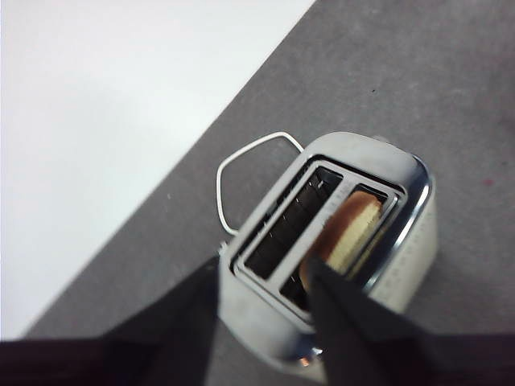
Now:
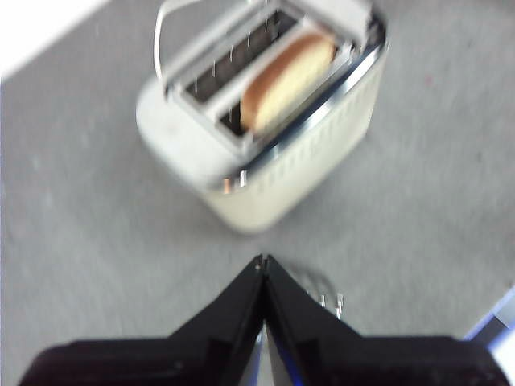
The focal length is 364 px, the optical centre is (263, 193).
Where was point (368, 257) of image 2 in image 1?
out of view
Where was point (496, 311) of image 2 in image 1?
out of view
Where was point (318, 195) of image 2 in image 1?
hidden
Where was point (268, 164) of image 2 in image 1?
hidden
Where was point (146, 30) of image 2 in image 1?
[209, 186]
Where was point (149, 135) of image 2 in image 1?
[222, 314]
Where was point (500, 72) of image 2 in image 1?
out of view
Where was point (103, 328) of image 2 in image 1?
out of view
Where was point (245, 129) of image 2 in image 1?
[310, 296]
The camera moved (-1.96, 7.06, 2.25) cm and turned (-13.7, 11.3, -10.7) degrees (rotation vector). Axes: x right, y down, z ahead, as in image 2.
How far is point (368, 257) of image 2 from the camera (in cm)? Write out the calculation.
In image 1: out of view, so can't triangulate
Depth ≈ 45.4 cm
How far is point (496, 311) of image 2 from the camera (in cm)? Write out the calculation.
In image 1: out of view, so can't triangulate
Depth ≈ 41.7 cm
